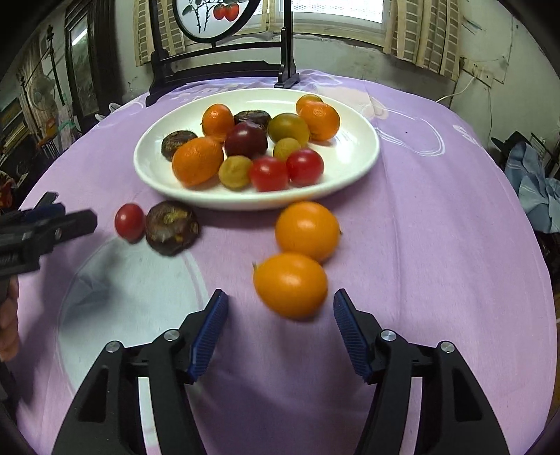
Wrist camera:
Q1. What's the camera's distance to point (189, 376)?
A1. 59mm

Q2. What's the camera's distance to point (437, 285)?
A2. 121mm

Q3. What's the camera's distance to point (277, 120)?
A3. 185mm

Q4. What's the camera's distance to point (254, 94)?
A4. 269mm

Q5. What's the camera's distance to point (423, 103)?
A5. 338mm

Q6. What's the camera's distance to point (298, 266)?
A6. 104mm

